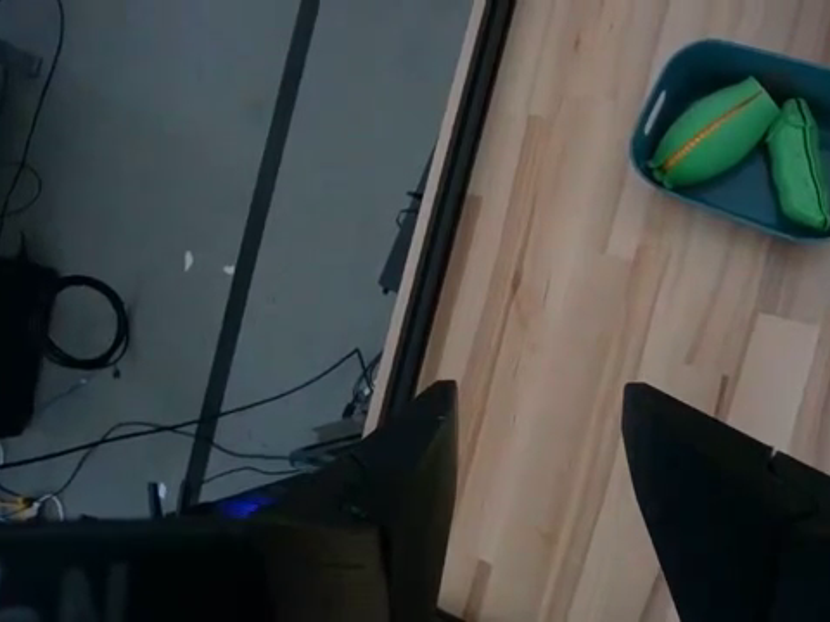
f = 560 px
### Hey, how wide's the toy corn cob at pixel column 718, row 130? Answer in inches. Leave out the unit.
2.0

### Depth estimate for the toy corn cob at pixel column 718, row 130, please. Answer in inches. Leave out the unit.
15.2

